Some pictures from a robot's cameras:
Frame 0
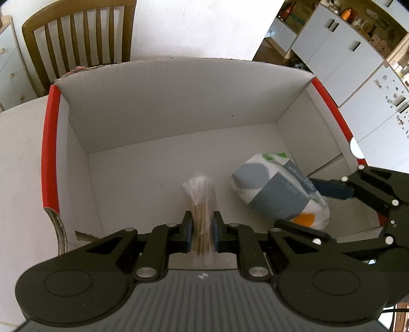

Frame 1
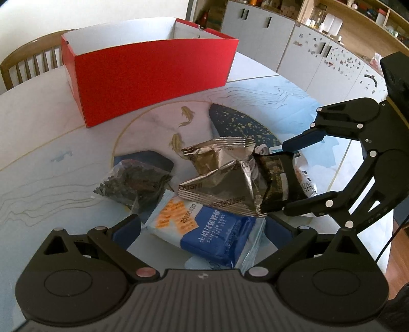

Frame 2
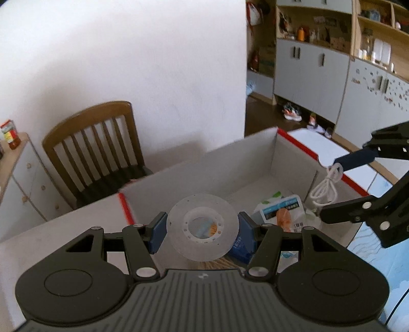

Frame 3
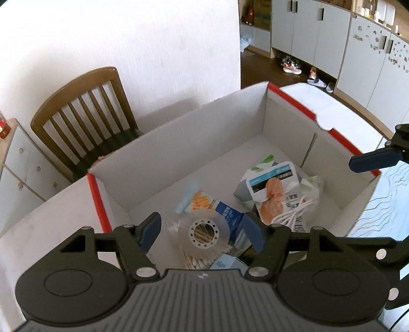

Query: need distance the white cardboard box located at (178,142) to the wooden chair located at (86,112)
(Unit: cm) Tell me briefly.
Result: Approximately 76.3 centimeters.
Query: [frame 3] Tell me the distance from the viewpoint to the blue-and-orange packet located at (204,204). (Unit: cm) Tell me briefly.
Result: Roughly 24.6 centimeters.
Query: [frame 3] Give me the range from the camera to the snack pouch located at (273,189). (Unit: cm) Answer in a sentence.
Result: I'd estimate 22.8 centimeters.
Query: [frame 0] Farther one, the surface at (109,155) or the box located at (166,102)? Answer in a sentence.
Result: My answer is the surface at (109,155).
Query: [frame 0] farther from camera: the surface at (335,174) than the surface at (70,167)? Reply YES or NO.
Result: YES
